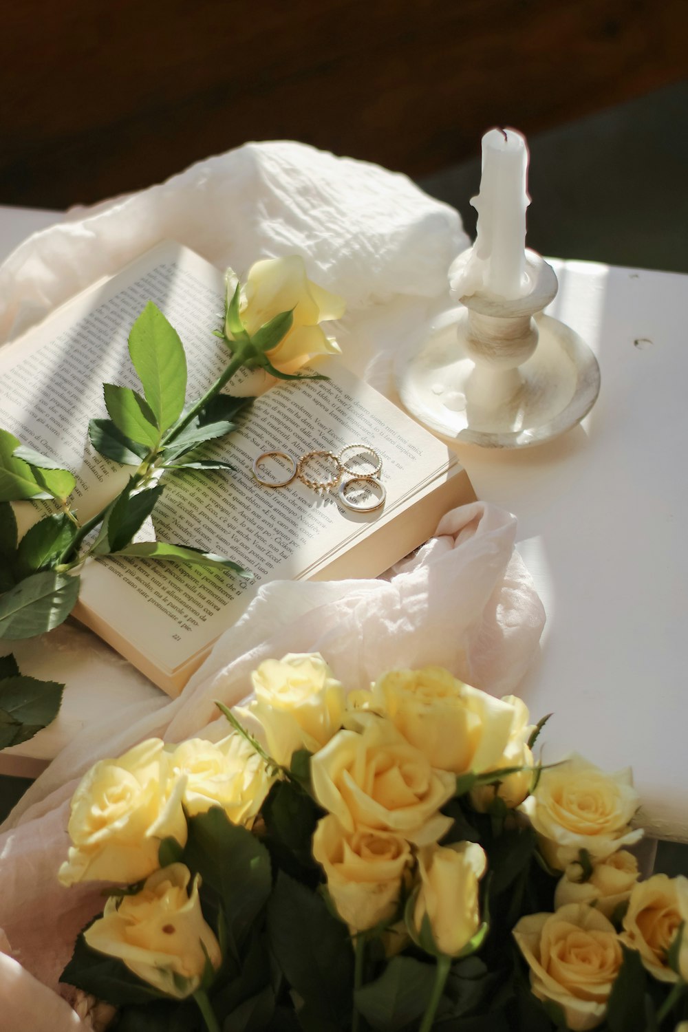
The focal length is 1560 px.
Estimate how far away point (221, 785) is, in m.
0.554
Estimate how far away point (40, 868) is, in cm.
64.5
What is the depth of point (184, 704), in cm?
67.8
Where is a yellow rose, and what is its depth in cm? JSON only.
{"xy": [124, 817], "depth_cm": 53.8}
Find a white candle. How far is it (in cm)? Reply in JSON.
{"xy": [500, 218], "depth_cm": 72.9}
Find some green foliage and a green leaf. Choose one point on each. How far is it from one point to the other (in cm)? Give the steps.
Green foliage: pixel (181, 555), depth: about 69.4 cm
Green leaf: pixel (229, 869), depth: about 55.8 cm
Difference across the image: about 11.3 cm
Depth difference = 69.4 - 55.8 = 13.6 cm
Distance = sqrt(difference across the image^2 + depth difference^2) = sqrt(11.3^2 + 13.6^2) = 17.7 cm
